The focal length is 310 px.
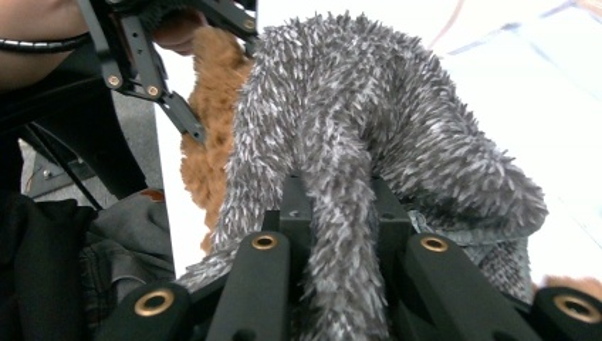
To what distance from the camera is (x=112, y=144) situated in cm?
46.8

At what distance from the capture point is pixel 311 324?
65mm

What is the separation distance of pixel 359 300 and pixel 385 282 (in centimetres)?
1.6

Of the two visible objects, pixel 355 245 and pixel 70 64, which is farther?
pixel 70 64

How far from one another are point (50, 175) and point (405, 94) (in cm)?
157.8

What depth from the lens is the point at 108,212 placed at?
38.8 centimetres

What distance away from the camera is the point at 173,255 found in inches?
10.42

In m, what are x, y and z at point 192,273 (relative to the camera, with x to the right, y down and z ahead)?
(-0.030, 0.028, 0.084)

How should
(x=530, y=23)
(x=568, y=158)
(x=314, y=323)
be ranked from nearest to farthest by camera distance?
1. (x=314, y=323)
2. (x=568, y=158)
3. (x=530, y=23)

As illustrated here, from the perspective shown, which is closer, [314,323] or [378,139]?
[314,323]

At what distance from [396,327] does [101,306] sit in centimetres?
32.4

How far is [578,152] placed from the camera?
0.26 metres

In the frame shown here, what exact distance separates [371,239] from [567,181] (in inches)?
10.21

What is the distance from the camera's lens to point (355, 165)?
0.08 meters

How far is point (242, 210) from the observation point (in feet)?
0.33

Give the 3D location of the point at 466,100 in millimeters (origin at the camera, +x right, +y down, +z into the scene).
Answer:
(165, -70, 307)

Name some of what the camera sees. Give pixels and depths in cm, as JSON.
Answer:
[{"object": "grey cloth", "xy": [341, 235], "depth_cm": 7.2}]

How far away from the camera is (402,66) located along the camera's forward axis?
4.03 inches
